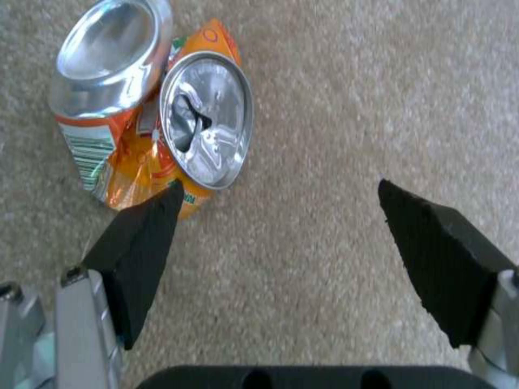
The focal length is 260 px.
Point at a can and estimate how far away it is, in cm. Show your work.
Position in the image: (114, 53)
Endpoints: (57, 56), (141, 102)
Span in pixels = √((141 - 57)² + (102 - 56)²) = 96 px
Real span ≈ 4.0 cm
Depth = focal length × real span / span in pixels = 260 × 4.0 / 96 = 10.8 cm
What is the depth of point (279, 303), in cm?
15.9
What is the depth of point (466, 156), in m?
0.228
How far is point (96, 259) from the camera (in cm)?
7.5
